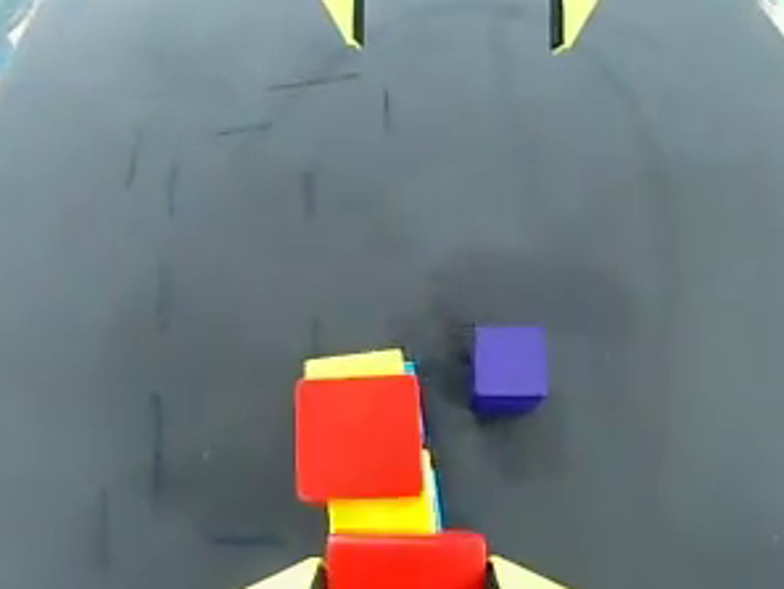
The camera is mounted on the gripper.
breadth of the placed red cube = 3.0 centimeters.
